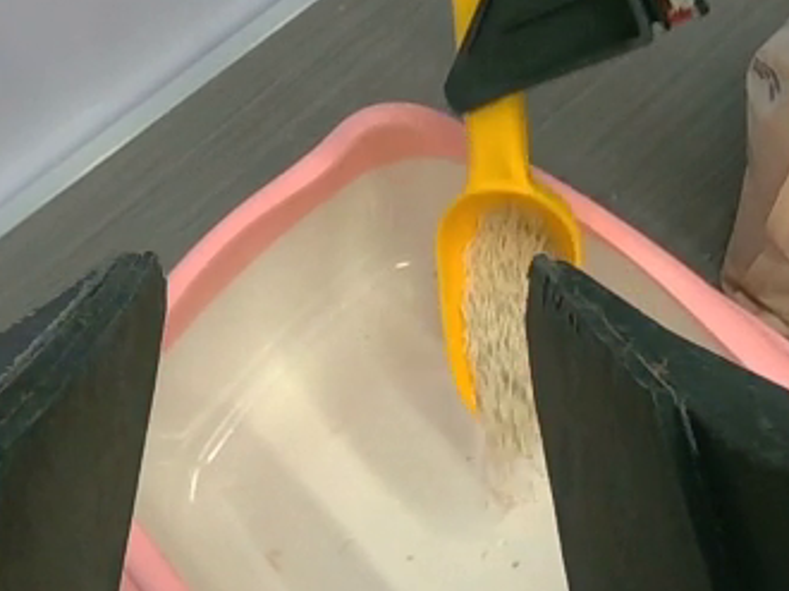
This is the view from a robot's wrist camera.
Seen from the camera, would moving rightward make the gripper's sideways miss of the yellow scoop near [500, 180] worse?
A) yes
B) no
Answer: B)
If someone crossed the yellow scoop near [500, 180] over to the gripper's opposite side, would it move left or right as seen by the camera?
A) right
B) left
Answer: B)
